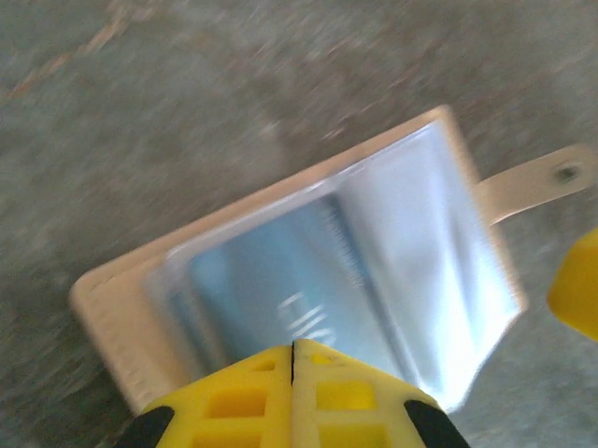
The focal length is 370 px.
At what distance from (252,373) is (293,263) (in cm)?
4.0

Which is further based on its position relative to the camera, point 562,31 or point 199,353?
point 562,31

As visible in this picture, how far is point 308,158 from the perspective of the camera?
0.424ft

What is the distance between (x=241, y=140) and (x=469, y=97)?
0.14 metres

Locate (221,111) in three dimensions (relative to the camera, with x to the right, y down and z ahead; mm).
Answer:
(-23, -35, 115)

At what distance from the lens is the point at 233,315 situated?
0.320ft

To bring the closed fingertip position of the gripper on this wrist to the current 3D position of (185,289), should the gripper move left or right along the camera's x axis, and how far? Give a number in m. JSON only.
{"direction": "left", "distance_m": 0.029}

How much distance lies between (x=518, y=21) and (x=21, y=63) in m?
0.28

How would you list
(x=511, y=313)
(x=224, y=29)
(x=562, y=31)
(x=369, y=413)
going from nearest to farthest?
(x=369, y=413)
(x=224, y=29)
(x=511, y=313)
(x=562, y=31)

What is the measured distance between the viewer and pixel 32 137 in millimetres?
87

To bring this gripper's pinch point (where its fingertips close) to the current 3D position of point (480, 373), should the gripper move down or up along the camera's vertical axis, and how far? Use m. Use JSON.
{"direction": "down", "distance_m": 0.030}

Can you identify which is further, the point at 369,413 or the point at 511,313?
the point at 511,313

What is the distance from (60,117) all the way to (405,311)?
12.2cm

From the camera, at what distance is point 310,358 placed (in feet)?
0.26

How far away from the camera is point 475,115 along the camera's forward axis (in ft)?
0.63

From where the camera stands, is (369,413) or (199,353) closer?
(369,413)

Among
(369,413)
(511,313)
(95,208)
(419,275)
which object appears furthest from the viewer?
(511,313)

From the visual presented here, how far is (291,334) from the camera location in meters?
0.10

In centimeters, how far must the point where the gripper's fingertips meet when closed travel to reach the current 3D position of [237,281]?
2.6

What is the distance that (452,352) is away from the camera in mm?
143

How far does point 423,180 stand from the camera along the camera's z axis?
0.506 feet

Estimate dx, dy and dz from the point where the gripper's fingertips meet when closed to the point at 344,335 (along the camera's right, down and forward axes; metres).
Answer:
(0.014, 0.000, 0.020)

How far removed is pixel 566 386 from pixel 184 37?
0.24 metres

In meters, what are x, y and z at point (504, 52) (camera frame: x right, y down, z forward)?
(0.126, -0.104, 0.219)

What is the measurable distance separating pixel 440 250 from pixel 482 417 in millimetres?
74

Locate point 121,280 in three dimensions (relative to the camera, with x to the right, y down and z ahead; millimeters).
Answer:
(-43, 14, 91)

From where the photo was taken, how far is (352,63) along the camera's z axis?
0.489 feet
